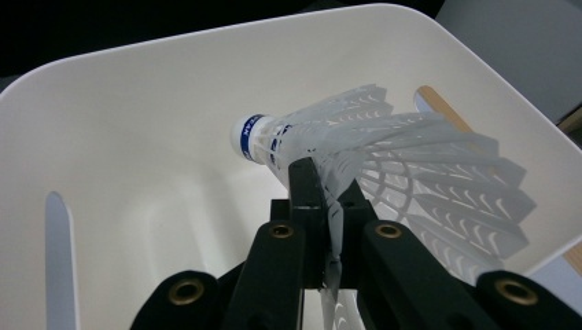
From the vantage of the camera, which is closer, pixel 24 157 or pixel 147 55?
pixel 24 157

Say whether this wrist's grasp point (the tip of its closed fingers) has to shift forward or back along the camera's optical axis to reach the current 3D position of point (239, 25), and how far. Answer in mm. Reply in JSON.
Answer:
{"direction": "forward", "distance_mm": 66}

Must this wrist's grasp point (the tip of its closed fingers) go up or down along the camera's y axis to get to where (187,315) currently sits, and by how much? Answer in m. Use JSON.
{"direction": "down", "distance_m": 0.019}

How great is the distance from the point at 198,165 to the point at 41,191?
12.5 centimetres

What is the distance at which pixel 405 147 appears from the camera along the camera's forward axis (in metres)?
0.14

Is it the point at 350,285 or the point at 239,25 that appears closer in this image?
the point at 350,285

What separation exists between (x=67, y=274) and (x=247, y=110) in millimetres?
156

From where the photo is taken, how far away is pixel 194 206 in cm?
26.4

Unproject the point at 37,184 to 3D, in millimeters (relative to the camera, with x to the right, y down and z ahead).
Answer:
(-125, 10, 146)

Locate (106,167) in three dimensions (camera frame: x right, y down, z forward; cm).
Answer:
(-12.7, 0.2, 20.4)

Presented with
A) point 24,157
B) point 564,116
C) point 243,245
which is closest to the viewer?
point 24,157

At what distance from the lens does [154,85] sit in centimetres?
18.8

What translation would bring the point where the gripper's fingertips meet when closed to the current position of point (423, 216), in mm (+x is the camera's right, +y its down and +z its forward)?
(50, 16, 20)

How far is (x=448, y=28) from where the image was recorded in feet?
4.55

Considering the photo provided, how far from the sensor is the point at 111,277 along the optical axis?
0.19 m

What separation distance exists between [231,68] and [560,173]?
0.20 m

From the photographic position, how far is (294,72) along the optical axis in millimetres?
229

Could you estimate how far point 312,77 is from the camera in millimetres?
241

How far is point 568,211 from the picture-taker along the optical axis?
147 mm

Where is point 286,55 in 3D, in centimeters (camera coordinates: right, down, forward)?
(-0.3, -7.7, 21.2)

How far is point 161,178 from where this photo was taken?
0.827 feet

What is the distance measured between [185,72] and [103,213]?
0.11 meters

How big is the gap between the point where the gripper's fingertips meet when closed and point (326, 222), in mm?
33

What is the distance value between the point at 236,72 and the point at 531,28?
1363mm

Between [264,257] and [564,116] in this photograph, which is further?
[564,116]

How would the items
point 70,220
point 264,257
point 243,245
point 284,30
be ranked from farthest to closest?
point 243,245, point 284,30, point 70,220, point 264,257

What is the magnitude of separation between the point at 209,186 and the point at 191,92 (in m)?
0.10
